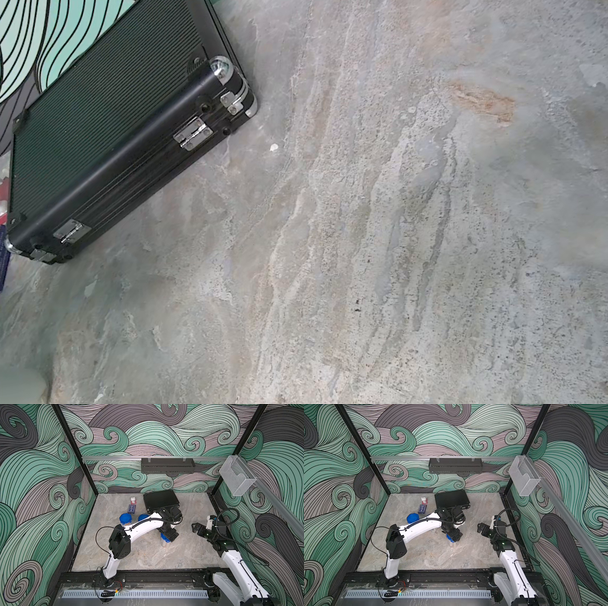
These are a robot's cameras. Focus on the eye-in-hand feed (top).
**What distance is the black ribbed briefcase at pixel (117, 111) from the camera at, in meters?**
0.359m.

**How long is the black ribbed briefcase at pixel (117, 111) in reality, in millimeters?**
288mm.

